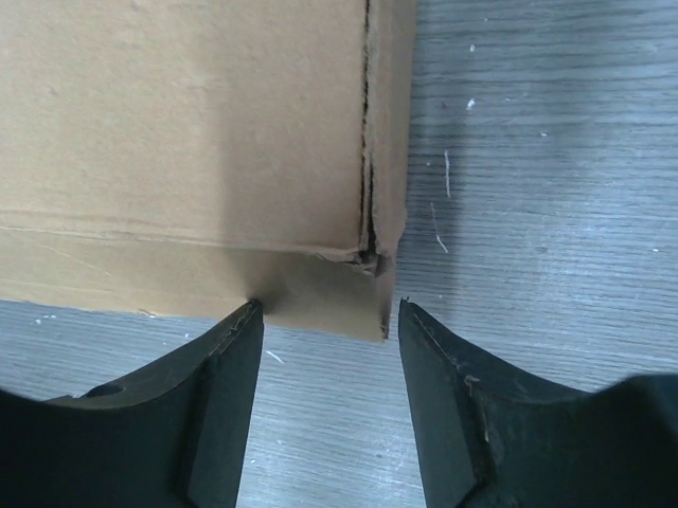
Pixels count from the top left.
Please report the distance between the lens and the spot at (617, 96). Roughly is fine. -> 13 cm
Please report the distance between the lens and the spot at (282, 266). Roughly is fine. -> 13 cm
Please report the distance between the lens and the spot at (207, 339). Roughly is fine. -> 11 cm
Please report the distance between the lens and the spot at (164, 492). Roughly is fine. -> 7 cm
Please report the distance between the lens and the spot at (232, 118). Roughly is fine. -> 11 cm
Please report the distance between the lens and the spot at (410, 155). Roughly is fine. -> 15 cm
